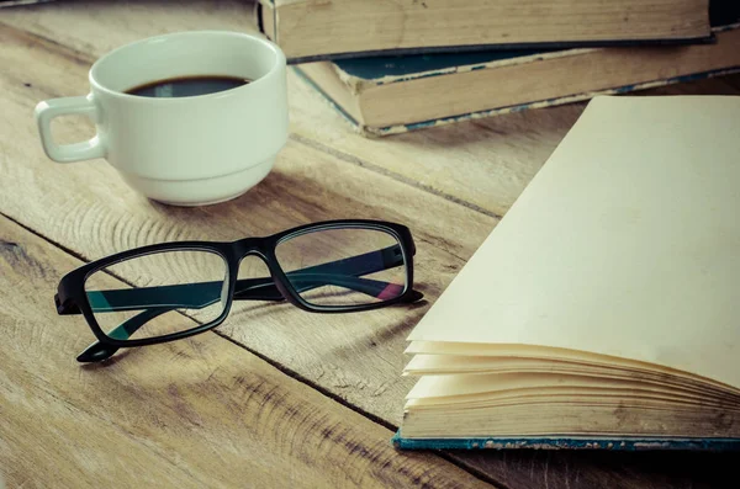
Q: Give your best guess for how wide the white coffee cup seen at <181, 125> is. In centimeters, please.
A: 7.1 centimetres
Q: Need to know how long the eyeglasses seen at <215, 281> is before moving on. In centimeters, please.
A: 14.1 centimetres
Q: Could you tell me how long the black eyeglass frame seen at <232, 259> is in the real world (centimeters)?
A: 13.9 centimetres
